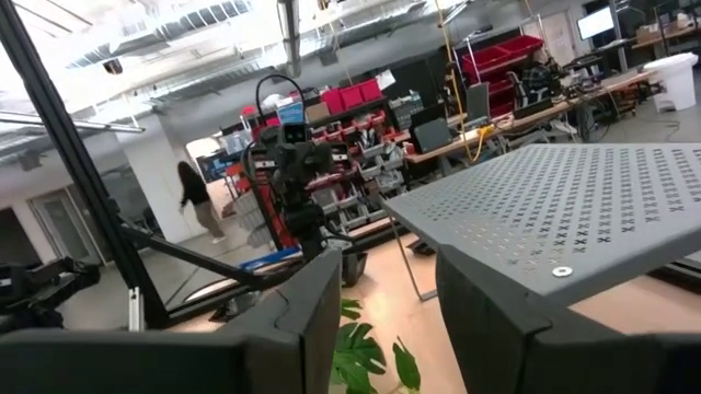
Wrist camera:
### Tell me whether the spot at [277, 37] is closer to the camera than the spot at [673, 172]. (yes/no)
No

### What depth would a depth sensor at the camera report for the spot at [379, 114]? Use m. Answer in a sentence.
Its depth is about 2.279 metres.

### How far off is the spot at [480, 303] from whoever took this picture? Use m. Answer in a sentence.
It's 0.076 metres away.

